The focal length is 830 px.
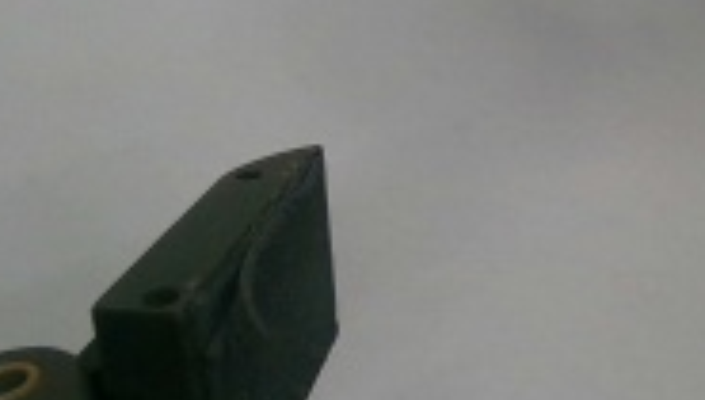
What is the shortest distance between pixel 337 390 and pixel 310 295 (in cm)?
8.2

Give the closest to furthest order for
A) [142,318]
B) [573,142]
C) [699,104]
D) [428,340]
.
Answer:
[142,318]
[428,340]
[573,142]
[699,104]

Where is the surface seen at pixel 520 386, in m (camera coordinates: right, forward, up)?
(0.038, 0.186, -0.043)

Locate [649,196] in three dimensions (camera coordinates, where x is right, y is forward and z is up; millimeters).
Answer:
(86, 229, 1)

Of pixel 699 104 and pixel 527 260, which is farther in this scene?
pixel 699 104

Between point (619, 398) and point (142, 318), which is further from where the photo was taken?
point (619, 398)

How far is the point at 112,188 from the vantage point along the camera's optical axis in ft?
0.597

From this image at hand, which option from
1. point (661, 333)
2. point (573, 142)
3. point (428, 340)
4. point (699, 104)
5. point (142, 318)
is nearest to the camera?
point (142, 318)

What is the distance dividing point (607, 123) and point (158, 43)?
0.125 metres

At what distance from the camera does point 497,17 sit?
9.64 inches

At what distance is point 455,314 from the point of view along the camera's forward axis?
0.625 feet

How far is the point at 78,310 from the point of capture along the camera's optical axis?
0.550ft

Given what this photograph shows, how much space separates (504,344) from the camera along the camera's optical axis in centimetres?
19.0

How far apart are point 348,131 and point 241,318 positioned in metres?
0.132

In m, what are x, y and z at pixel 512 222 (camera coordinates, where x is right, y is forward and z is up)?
(0.041, 0.209, -0.006)

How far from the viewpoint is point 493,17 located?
245 mm

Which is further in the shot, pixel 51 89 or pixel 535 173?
pixel 535 173

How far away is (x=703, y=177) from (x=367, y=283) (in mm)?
118

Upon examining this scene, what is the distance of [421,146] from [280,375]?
13.1 centimetres

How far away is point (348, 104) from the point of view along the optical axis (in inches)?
8.32

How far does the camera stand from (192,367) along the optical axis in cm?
7.1

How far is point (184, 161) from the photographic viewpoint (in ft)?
0.624
